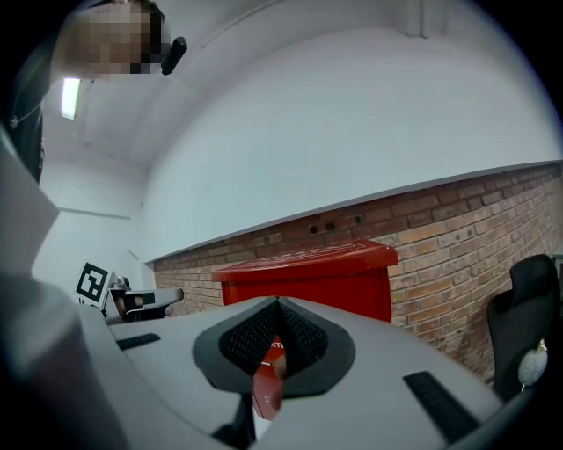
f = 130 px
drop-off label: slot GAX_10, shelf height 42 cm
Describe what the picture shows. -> A wide-angle view past a gripper shows a large red bin-like object in front of a brick and white wall, with a black chair on the right and a black-and-white square marker on the left.
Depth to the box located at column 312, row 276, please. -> approximately 195 mm
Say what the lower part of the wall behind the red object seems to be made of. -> brick
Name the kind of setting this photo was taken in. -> an indoor room or workspace
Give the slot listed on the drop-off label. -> GAX_10
